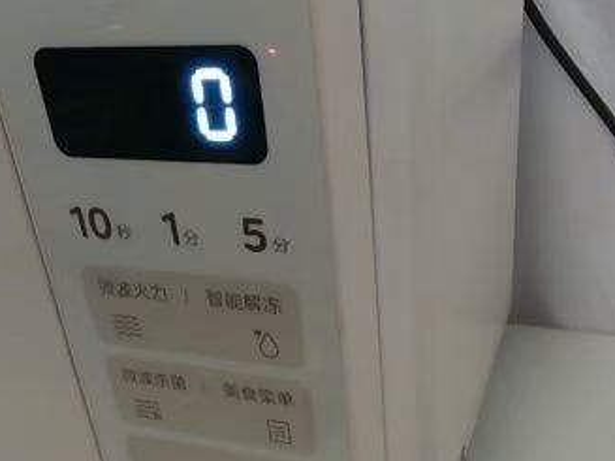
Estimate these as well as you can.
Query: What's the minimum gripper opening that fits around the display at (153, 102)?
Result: Around 2.4 cm, I'd say.
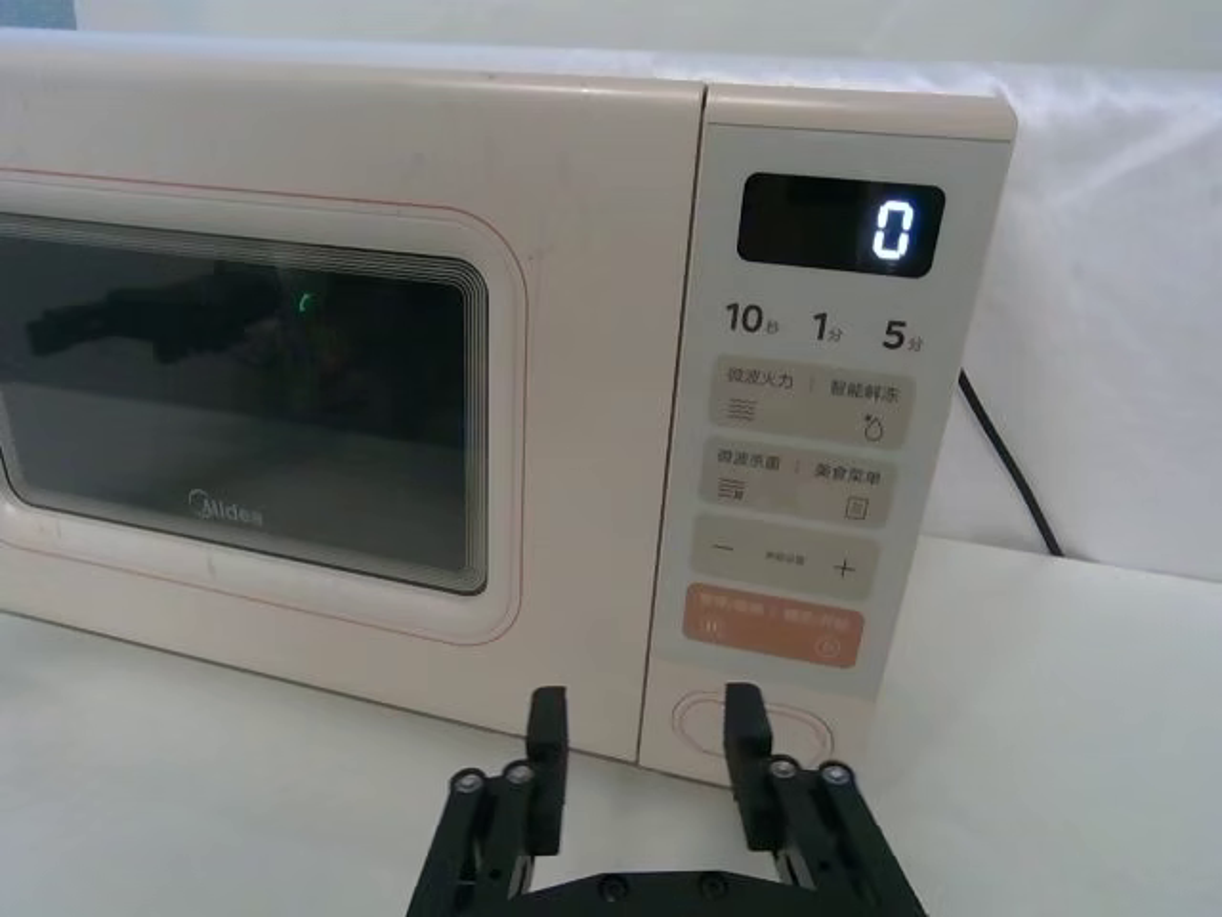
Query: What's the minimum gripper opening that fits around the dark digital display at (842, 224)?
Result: Around 2.4 cm, I'd say.
